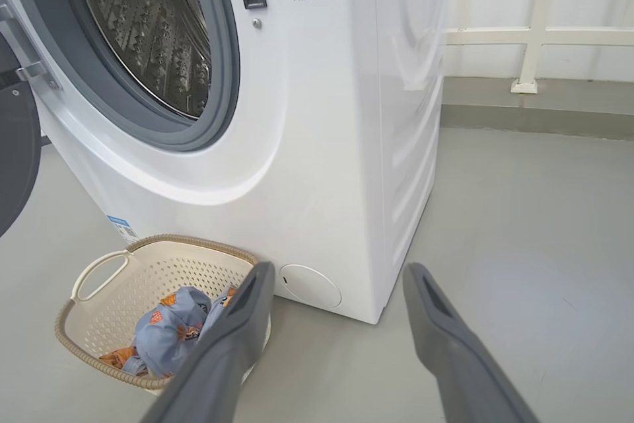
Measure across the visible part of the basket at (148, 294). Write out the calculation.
True span ≈ 22.7 cm
Opposite edges: (95, 368), (191, 237)
Span in the image = √((191 − 95)² + (368 − 237)²) = 162 px
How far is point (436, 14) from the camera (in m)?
0.450
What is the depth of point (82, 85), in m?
0.440
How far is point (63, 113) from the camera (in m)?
0.488
